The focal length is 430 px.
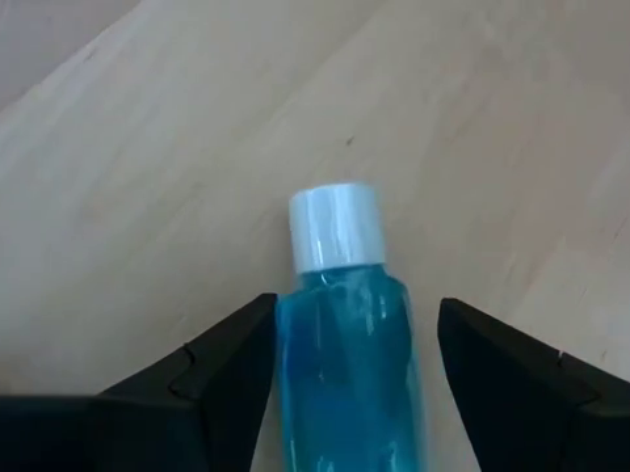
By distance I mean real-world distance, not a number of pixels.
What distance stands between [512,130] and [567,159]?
22mm

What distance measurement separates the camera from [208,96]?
0.363ft

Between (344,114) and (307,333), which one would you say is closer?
(307,333)

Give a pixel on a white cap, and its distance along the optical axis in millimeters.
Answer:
(335, 226), 98 millimeters

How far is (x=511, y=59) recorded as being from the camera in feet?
0.453

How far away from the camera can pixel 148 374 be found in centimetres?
6.4

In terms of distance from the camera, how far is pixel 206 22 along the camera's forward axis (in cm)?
11.4

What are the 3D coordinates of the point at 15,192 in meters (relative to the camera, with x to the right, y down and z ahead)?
(-0.068, -0.010, 0.096)

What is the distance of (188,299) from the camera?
0.332 ft

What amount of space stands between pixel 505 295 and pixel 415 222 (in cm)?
3.5

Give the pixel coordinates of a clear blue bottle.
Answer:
(340, 361)

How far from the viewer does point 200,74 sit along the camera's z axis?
0.365 feet

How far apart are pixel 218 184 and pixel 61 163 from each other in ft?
0.119

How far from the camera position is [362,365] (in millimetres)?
94

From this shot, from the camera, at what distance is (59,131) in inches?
3.95

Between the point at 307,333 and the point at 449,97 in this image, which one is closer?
the point at 307,333

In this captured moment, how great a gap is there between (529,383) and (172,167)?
0.089 meters

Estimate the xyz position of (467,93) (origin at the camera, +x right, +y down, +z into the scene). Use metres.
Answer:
(0.047, -0.044, 0.131)
